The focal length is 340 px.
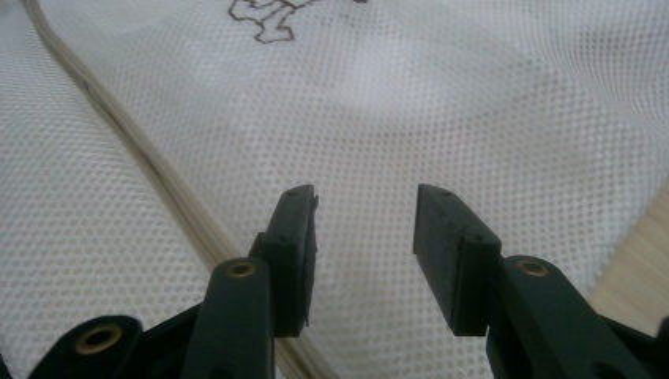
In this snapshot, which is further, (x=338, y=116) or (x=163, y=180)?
(x=338, y=116)

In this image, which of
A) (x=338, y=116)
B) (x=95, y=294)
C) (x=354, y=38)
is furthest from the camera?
(x=354, y=38)

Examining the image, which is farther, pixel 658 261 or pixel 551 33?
pixel 551 33

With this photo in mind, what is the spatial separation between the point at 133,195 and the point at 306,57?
128 mm

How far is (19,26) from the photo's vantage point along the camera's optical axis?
241mm

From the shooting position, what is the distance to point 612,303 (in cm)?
15.3

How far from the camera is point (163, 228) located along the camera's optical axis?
0.166m

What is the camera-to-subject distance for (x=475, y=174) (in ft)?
0.609

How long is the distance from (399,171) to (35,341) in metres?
0.175

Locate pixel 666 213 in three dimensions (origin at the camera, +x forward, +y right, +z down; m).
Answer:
(0.176, 0.171, 0.013)

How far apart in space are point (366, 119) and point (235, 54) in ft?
0.306

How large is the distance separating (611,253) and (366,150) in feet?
0.420

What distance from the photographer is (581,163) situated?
18.1cm

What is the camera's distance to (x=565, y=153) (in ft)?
0.605

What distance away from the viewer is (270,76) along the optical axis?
208mm

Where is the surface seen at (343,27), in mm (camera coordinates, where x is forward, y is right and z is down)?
(229, 6, -108)

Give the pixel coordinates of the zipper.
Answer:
(149, 166)

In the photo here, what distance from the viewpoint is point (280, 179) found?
0.582ft
